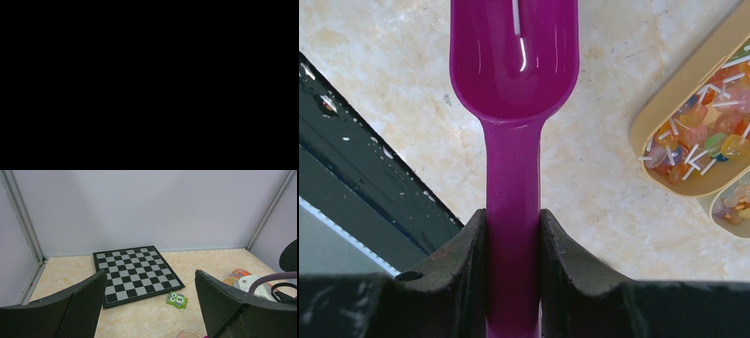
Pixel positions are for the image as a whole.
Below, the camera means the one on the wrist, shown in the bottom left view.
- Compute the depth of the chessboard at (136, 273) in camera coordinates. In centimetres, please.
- 63.2 centimetres
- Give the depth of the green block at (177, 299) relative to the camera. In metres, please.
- 0.547 metres
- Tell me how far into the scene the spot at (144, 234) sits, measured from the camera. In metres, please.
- 0.771 metres
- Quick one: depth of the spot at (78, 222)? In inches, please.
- 25.9 inches
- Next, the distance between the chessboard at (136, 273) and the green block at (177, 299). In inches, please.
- 7.6 inches
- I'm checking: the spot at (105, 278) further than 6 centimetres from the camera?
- yes
